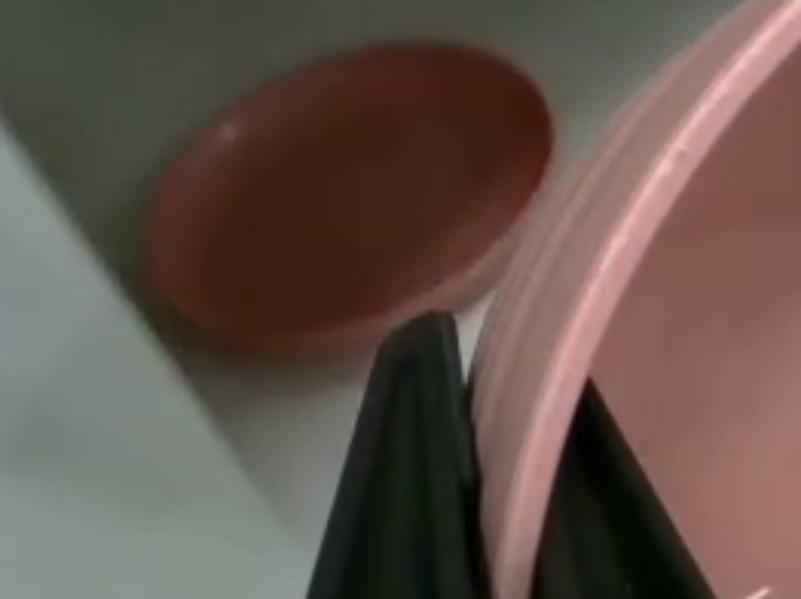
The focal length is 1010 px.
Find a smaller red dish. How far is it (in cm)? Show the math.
Location: (343, 197)
Edge pixels: (147, 281), (547, 121)
Size in pixels = sqrt((547 - 147)**2 + (281 - 121)**2) = 431 px
Real size ~ 16.9 cm
Depth = focal length * real size / size in pixels = 1010 * 16.9 / 431 = 39.6 cm
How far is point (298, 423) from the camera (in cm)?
35.8
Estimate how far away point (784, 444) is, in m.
0.17
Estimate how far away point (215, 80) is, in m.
0.51
